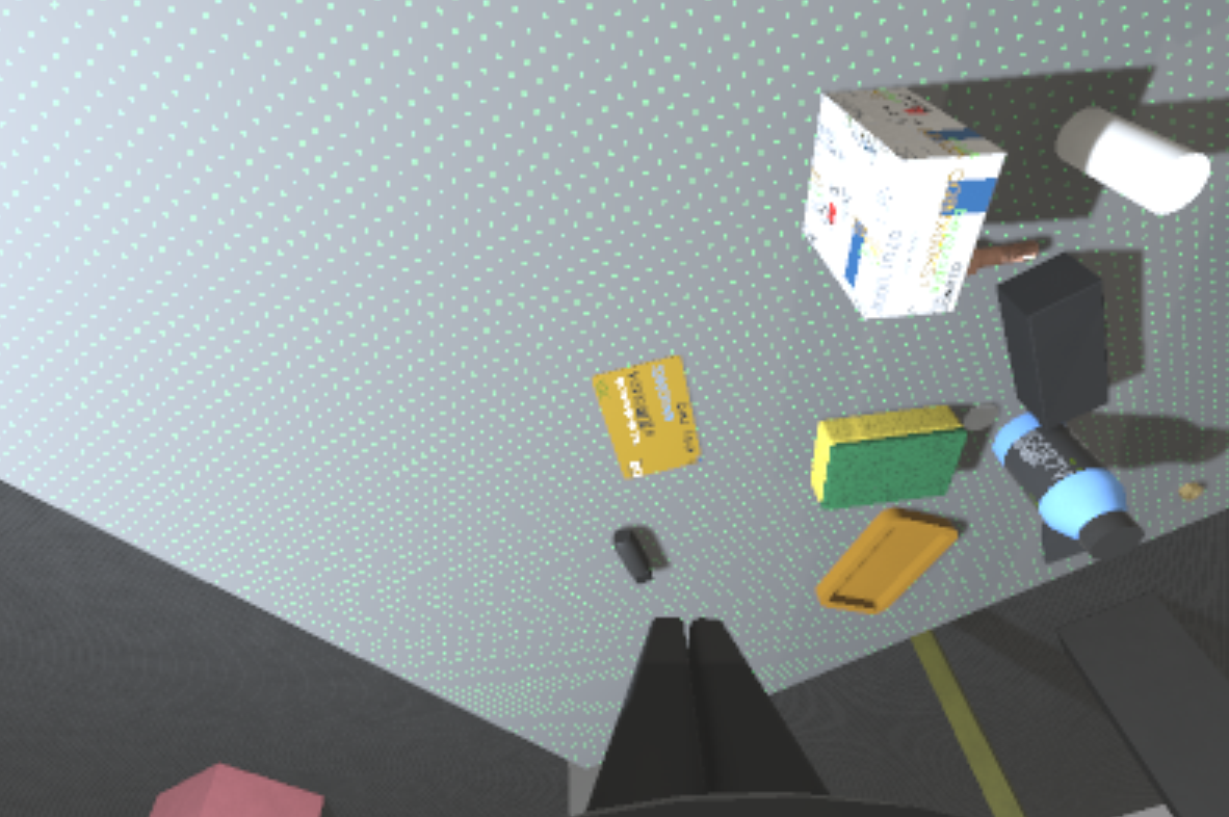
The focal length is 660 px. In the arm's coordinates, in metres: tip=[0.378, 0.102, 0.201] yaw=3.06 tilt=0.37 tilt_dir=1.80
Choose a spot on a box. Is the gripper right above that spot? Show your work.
Box: pixel (896, 201)
Spot straight below the gripper: (591, 143)
Offset right in the picture ≈ 0.106 m
Offset up in the picture ≈ 0.007 m (measured in the arm's xy plane; from this camera angle, the point appears below the landing spot)
Picture right, in the arm's axes = (cos(yaw), sin(yaw)) = (cos(3.06), sin(3.06)) = (-0.997, 0.082)
Picture up, in the arm's axes = (-sin(yaw), cos(yaw)) = (-0.082, -0.997)
Move = offset right * picture right + offset up * picture up = 0.106 * (-0.997, 0.082) + 0.007 * (-0.082, -0.997) = (-0.106, 0.002) m
New position = tip + move = (0.378, 0.102) + (-0.106, 0.002) = (0.272, 0.104) m
Distance to move = sqrt((-0.106)^2 + 0.002^2) = 0.106 m
Lined up (within 0.02 m)? 0.106 >= 0.02, so no
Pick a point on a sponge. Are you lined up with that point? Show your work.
Sponge: pixel (887, 456)
Spot straight below the gripper: (591, 143)
Offset right in the picture ≈ 0.182 m
Offset up in the picture ≈ -0.172 m
Picture right, in the arm's axes = (cos(yaw), sin(yaw)) = (cos(3.06), sin(3.06)) = (-0.997, 0.082)
Picture up, in the arm's axes = (-sin(yaw), cos(yaw)) = (-0.082, -0.997)
Move = offset right * picture right + offset up * picture up = 0.182 * (-0.997, 0.082) + (-0.172) * (-0.082, -0.997) = (-0.167, 0.186) m
New position = tip + move = (0.378, 0.102) + (-0.167, 0.186) = (0.211, 0.288) m
Distance to move = sqrt((-0.167)^2 + 0.186^2) = 0.250 m
Lined up (within 0.02 m)? 0.250 >= 0.02, so no
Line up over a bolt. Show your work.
Bolt: pixel (1002, 254)
Spot straight below the gripper: (591, 143)
Offset right in the picture ≈ 0.215 m
Offset up in the picture ≈ -0.051 m
Picture right, in the arm's axes = (cos(yaw), sin(yaw)) = (cos(3.06), sin(3.06)) = (-0.997, 0.082)
Picture up, in the arm's axes = (-sin(yaw), cos(yaw)) = (-0.082, -0.997)
Move = offset right * picture right + offset up * picture up = 0.215 * (-0.997, 0.082) + (-0.051) * (-0.082, -0.997) = (-0.210, 0.068) m
New position = tip + move = (0.378, 0.102) + (-0.210, 0.068) = (0.168, 0.170) m
Distance to move = sqrt((-0.210)^2 + 0.068^2) = 0.221 m
Lined up already (within 0.02 m)? 0.221 >= 0.02, so no
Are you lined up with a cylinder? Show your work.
Cylinder: pixel (1133, 160)
Spot straight below the gripper: (591, 143)
Offset right in the picture ≈ 0.226 m
Offset up in the picture ≈ 0.008 m (measured in the arm's xy plane; from this camera angle, the point appears below the landing spot)
Picture right, in the arm's axes = (cos(yaw), sin(yaw)) = (cos(3.06), sin(3.06)) = (-0.997, 0.082)
Picture up, in the arm's axes = (-sin(yaw), cos(yaw)) = (-0.082, -0.997)
Move = offset right * picture right + offset up * picture up = 0.226 * (-0.997, 0.082) + 0.008 * (-0.082, -0.997) = (-0.226, 0.011) m
New position = tip + move = (0.378, 0.102) + (-0.226, 0.011) = (0.152, 0.113) m
Distance to move = sqrt((-0.226)^2 + 0.011^2) = 0.226 m
Lined up (within 0.02 m)? 0.226 >= 0.02, so no
